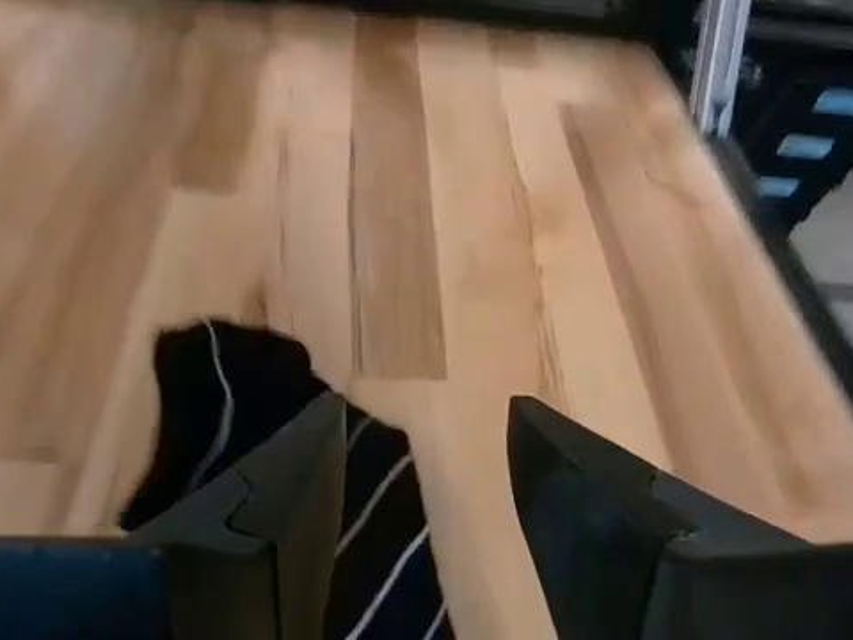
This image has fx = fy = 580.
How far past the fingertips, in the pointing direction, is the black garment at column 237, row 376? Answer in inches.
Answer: 4.4 inches
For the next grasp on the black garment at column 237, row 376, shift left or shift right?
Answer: Left
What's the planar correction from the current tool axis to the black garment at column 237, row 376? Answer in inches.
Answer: Left by 2.7 inches, down by 1.6 inches
